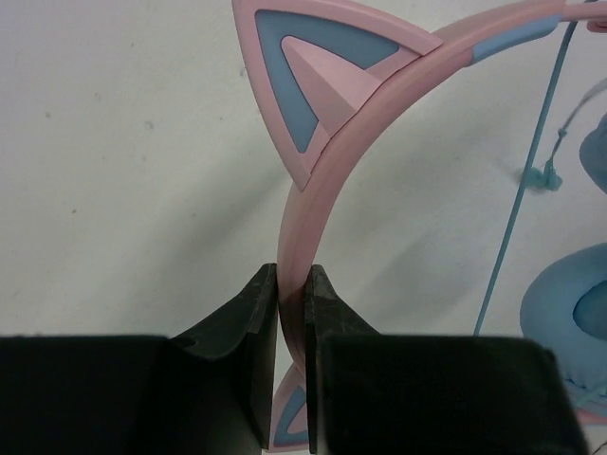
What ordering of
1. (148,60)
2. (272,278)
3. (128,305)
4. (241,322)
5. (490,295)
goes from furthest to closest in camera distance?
(490,295), (128,305), (148,60), (272,278), (241,322)

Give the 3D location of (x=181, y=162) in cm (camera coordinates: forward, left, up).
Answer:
(31.2, 10.4, 5.6)

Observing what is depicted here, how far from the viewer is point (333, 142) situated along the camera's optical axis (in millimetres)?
103

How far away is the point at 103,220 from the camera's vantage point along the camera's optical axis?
0.315 meters

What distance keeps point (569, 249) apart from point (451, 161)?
0.148 m

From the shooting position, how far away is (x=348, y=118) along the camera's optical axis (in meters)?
0.099

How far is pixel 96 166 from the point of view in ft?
1.011

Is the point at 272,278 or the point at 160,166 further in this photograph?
the point at 160,166

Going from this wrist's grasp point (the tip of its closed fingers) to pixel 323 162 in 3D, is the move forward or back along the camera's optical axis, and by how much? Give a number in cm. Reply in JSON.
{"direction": "back", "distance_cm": 4.5}

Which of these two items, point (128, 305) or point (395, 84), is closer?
point (395, 84)

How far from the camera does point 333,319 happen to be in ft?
0.293

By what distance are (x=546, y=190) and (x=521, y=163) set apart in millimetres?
37

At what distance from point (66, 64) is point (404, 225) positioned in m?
0.311

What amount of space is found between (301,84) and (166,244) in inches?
10.17

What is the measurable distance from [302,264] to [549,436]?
3.65 inches

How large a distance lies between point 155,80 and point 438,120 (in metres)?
0.240

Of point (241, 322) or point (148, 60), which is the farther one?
point (148, 60)

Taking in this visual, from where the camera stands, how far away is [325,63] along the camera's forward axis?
0.311 ft

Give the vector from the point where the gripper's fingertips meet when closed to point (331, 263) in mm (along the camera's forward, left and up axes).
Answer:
(182, -29, -14)

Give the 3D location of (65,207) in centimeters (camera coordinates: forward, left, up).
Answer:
(31.1, 20.3, 1.8)

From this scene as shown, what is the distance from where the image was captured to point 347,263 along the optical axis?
13.11 inches

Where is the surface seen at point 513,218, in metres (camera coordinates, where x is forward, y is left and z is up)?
(0.339, -0.192, 0.009)

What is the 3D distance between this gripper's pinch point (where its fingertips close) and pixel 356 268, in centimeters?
19.3

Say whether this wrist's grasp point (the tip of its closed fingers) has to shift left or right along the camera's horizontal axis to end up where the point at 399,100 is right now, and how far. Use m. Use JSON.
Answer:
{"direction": "right", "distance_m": 0.030}

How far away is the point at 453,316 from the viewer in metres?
0.349

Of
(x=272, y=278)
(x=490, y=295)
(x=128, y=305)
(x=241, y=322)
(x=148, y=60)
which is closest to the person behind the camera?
(x=241, y=322)

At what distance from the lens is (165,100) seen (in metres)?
0.304
